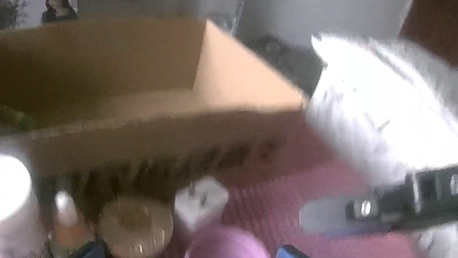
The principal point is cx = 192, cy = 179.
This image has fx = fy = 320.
[request] Give the white charger's coordinates in the camera frame, in cm, with axes x right, y down, z forward.
[reply] (0.7, 2.4, 24.2)
